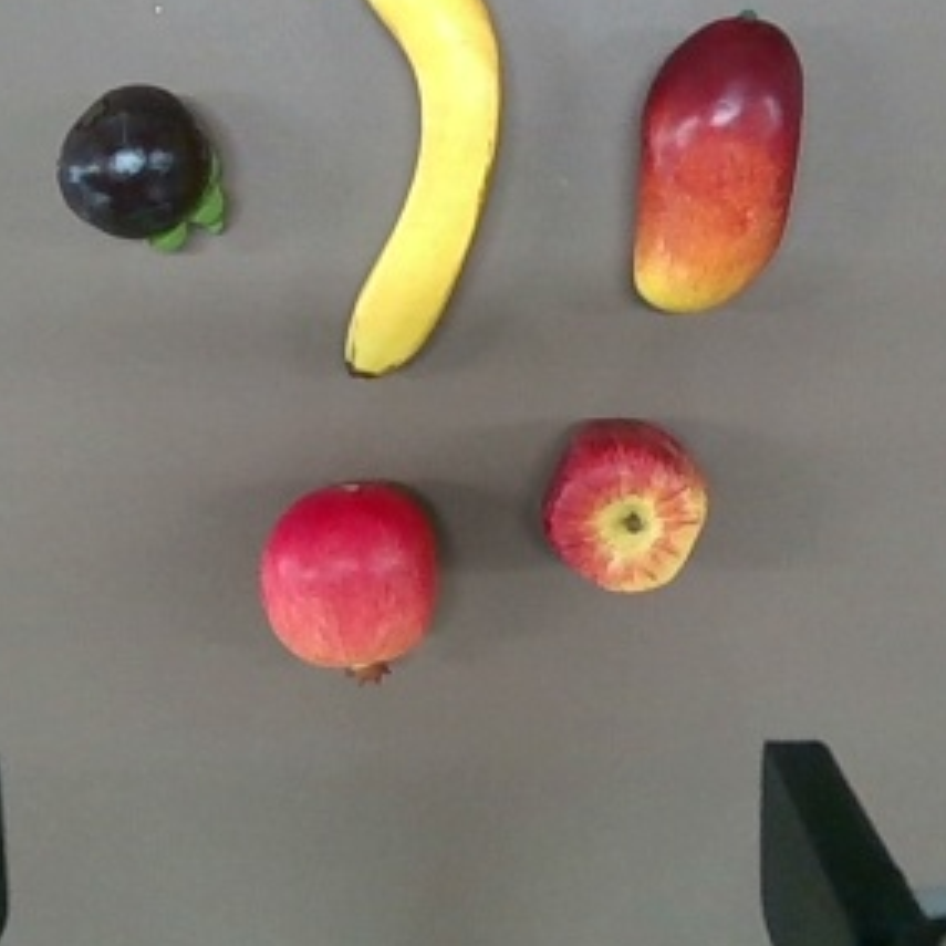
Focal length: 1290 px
How much jaw opening does the apple require? [millimeters] A rough figure will do. Answer: About 64 mm.
